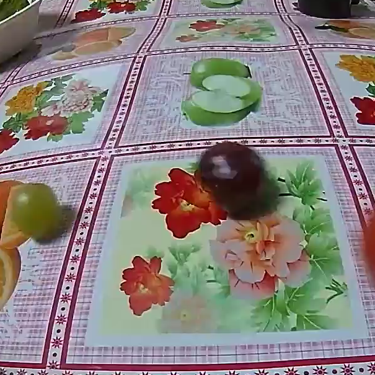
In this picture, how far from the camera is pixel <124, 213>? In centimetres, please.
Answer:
16.7 cm
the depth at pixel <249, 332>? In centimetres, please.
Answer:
11.7 cm
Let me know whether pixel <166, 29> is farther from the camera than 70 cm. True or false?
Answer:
False
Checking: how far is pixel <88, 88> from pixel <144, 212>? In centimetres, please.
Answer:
14.1 cm
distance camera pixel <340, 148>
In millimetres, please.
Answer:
184 mm
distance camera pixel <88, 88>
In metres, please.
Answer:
0.265 m
